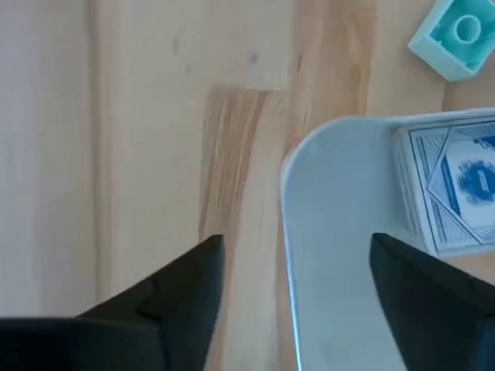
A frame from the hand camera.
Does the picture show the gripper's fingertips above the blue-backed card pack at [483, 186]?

no

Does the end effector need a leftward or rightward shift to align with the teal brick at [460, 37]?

right

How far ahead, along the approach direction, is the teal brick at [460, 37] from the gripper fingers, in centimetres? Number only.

8.1

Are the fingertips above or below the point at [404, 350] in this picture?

above

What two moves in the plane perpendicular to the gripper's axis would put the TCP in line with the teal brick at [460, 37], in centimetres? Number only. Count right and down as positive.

(8.3, -7.0)

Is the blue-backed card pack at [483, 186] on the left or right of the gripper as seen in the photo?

right

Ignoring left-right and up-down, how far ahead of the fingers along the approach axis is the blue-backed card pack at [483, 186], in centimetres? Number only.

5.3

